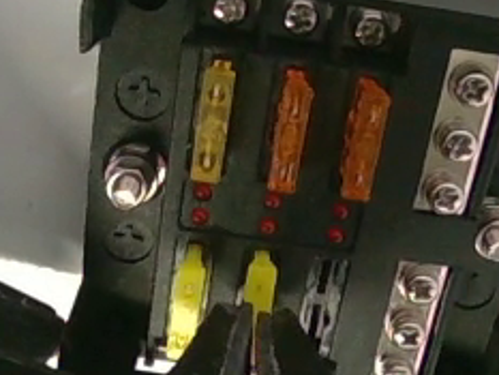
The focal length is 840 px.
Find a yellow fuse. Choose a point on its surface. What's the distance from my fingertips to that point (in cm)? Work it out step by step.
Where the fingertips would meet: pixel (235, 324), depth ≈ 14.9 cm
Yellow fuse: pixel (215, 86), depth ≈ 13.5 cm
Forward = object depth - fingertip depth = 13.5 - 14.9 = -1.4 cm
Right of the fingertips ≈ -0.3 cm
Down from the fingertips ≈ -4.0 cm
Distance = sqrt(forward^2 + right^2 + down^2) = sqrt((-1.4)^2 + (-0.3)^2 + (-4.0)^2) = 4.2 cm
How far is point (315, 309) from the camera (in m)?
0.16
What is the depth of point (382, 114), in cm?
13.4
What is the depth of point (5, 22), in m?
0.16
